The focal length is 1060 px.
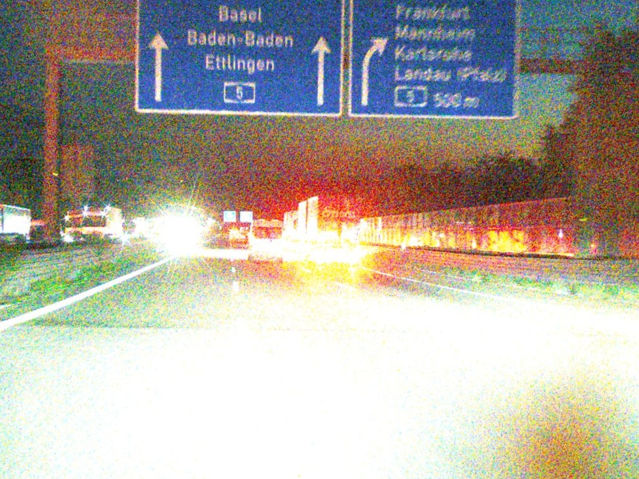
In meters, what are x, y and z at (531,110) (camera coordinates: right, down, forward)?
(7.27, -4.23, 36.49)

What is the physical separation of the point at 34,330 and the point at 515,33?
2434cm

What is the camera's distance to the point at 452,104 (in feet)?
119

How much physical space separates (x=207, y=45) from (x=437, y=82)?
7.96 metres

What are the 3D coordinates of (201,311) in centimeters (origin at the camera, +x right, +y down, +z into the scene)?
(-236, 137, 2105)

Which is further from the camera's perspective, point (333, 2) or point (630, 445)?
point (333, 2)

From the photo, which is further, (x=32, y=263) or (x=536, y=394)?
(x=32, y=263)

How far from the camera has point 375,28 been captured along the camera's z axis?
3601 cm

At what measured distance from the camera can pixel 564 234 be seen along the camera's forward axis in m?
43.1

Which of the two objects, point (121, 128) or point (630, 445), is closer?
point (630, 445)

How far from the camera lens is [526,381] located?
11.2 metres

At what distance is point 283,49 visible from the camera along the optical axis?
1411 inches

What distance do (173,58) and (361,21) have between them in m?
6.50

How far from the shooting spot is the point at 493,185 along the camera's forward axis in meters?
69.1

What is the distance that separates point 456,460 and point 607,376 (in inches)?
209

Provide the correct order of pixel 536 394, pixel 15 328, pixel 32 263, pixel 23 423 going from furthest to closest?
pixel 32 263 > pixel 15 328 > pixel 536 394 > pixel 23 423

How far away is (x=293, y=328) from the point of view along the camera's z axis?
17.4 m

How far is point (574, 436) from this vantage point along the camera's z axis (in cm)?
811

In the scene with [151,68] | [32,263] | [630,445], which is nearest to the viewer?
[630,445]

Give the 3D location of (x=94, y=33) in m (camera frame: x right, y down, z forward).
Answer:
(-7.53, -6.59, 35.05)

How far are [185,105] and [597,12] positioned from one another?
1415 centimetres

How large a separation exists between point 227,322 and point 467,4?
2112cm

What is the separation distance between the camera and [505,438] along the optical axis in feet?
26.3
